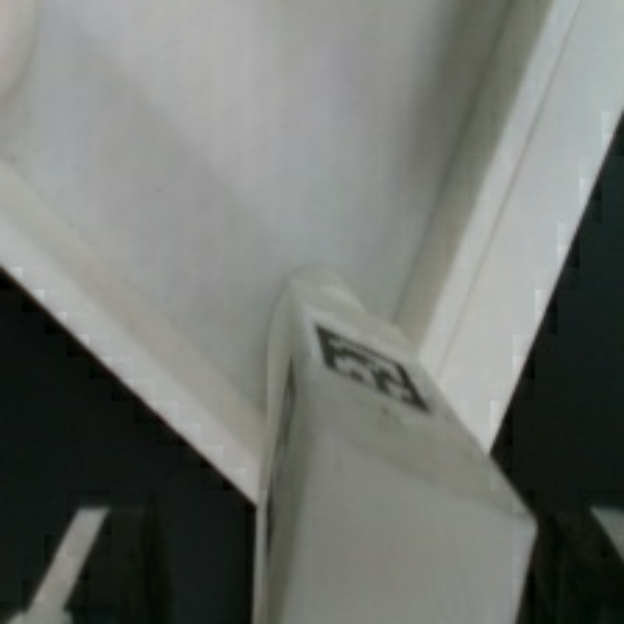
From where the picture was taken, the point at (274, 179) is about 0.139 m away.
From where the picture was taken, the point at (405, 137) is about 0.142 m away.
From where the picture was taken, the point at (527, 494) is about 0.164 m away.
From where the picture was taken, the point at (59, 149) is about 0.131 m away.
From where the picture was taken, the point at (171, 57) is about 0.132 m away.
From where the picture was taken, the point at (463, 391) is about 0.125 m away.
